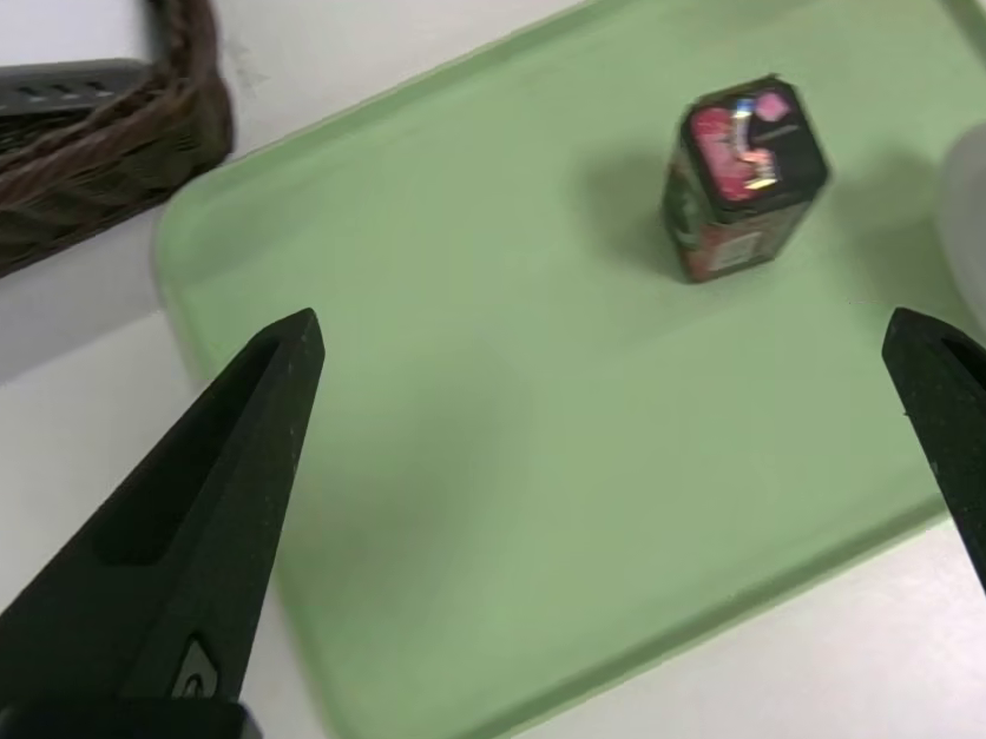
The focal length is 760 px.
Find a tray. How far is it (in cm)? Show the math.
Position in the image: (549, 398)
Endpoints: (511, 36), (772, 601)
Size in the image = sqrt((772 - 511)^2 + (601 - 36)^2) = 622 px
Real size: about 27.4 cm
Depth = focal length * real size / size in the image = 760 * 27.4 / 622 = 33.5 cm
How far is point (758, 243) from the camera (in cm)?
29.0
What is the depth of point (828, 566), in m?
0.298
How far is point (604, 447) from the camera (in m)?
0.315
